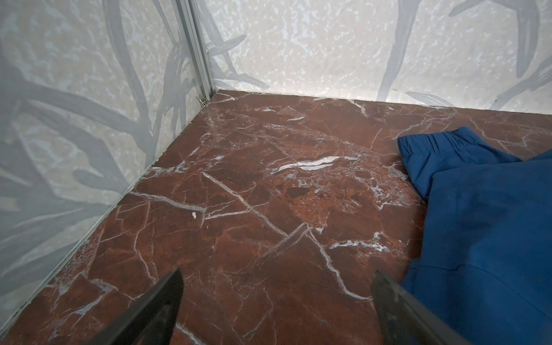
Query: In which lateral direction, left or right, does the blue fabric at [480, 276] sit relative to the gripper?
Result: right
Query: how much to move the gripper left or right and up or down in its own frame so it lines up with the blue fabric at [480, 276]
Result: right 139 mm / down 29 mm
